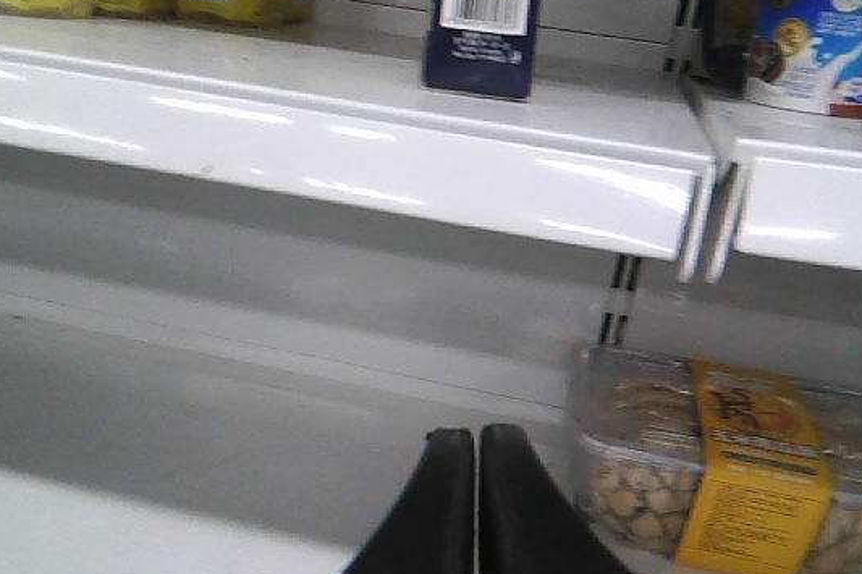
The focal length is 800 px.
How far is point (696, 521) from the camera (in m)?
0.487
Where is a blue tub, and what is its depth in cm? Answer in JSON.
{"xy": [835, 13], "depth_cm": 33.7}
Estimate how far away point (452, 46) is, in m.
0.298
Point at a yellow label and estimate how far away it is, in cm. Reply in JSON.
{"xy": [746, 466], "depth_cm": 46.7}
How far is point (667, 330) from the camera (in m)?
0.620
